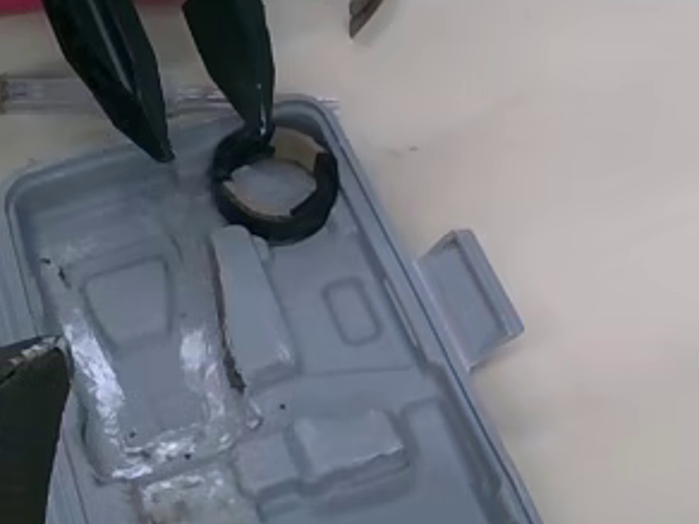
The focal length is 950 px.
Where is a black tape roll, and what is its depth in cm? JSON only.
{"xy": [290, 147], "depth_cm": 33.0}
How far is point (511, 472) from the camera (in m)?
0.270
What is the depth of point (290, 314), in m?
0.301
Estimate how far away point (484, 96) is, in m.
0.363
